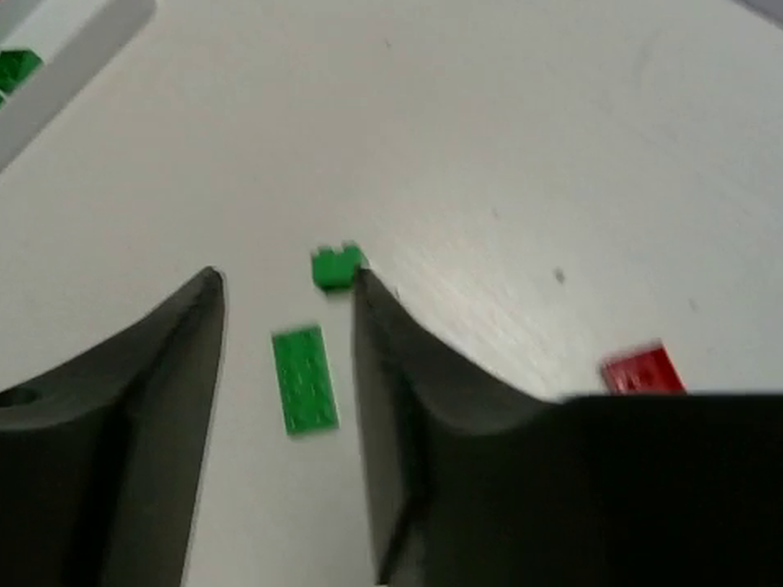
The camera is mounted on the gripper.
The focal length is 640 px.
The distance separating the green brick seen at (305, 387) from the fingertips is 26.6 centimetres.
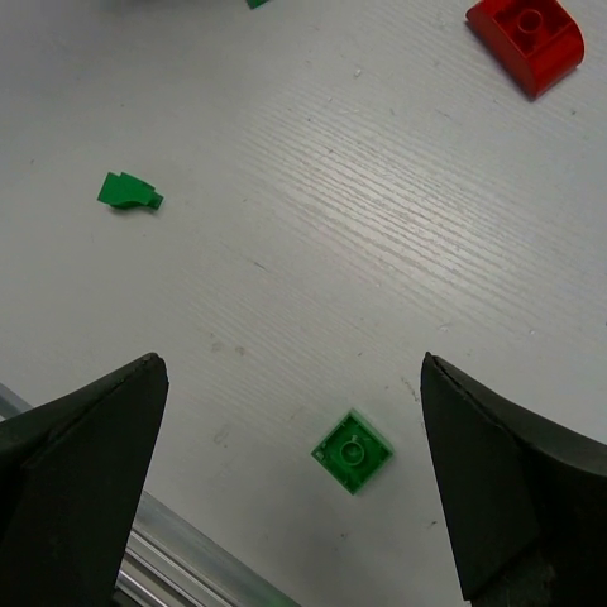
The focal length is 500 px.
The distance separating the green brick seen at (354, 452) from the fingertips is 13.6 centimetres.
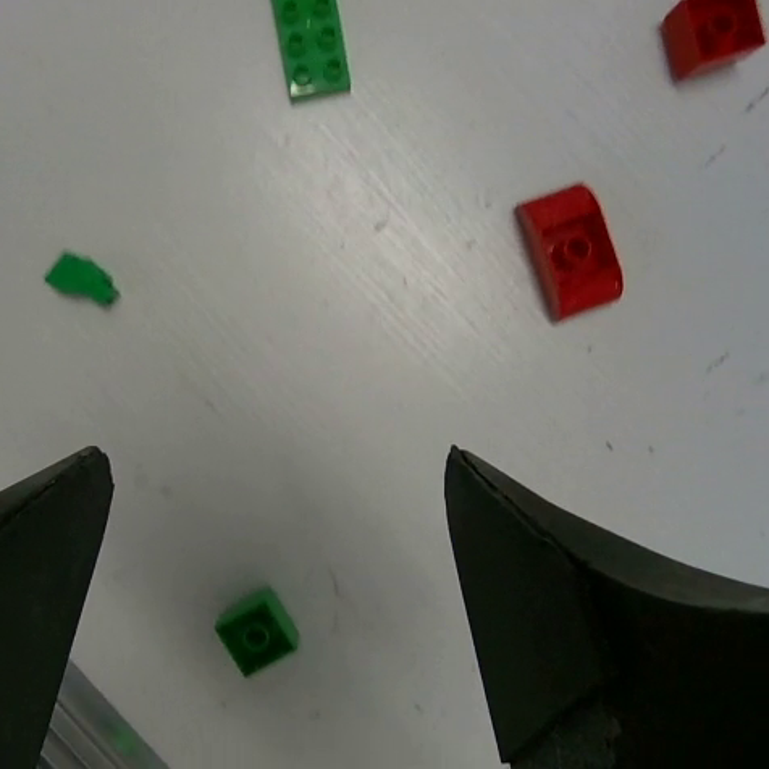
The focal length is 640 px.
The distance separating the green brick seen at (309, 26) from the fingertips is 25.7 centimetres.
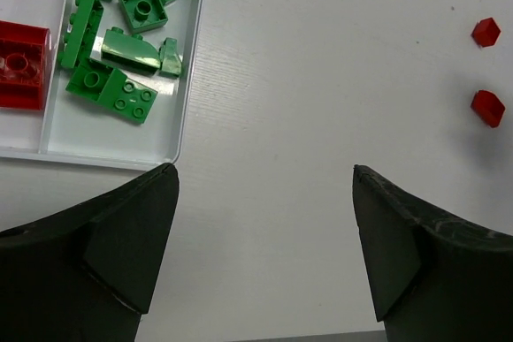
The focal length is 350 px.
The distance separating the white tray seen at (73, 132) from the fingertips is 22.5 centimetres.
